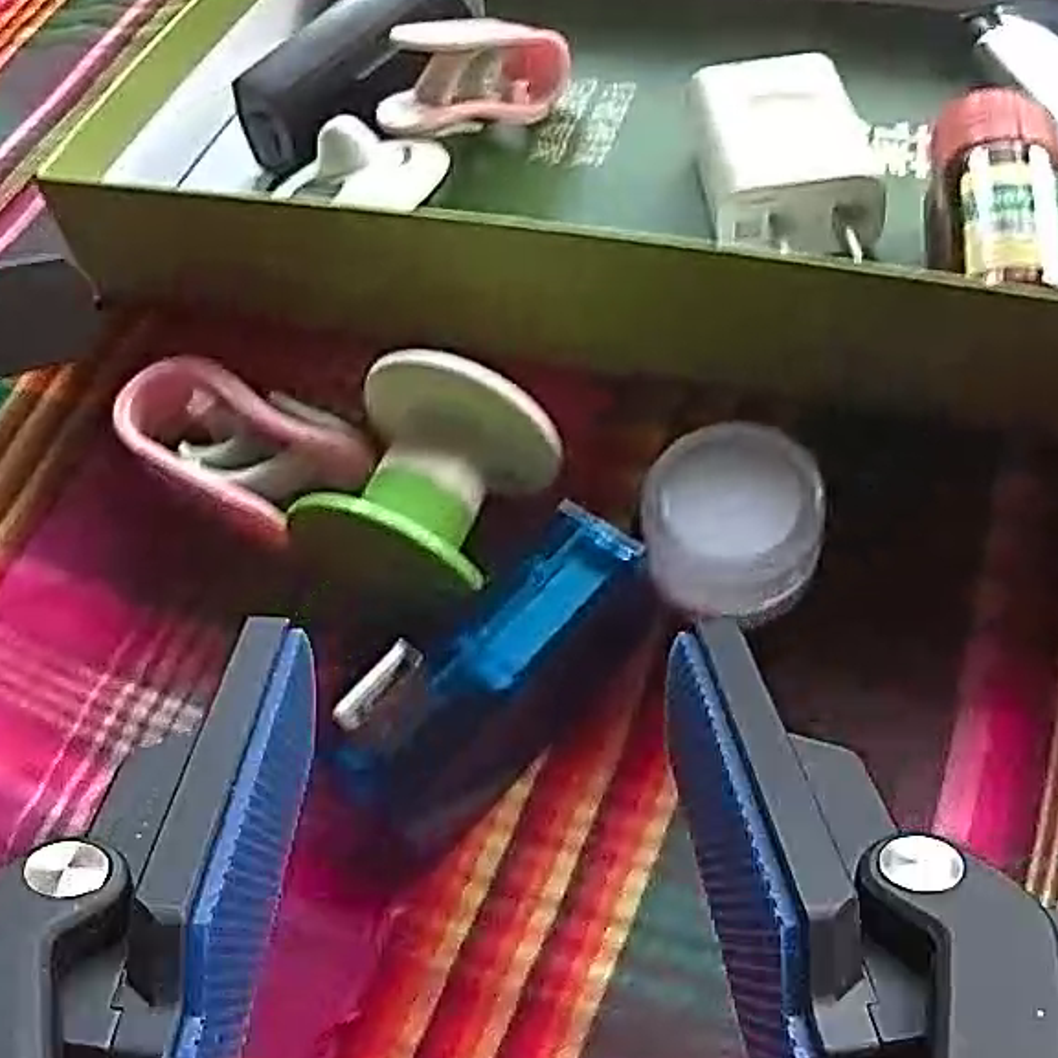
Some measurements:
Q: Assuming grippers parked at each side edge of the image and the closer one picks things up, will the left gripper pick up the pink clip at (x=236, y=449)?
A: yes
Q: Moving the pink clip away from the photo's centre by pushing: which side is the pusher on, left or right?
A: right
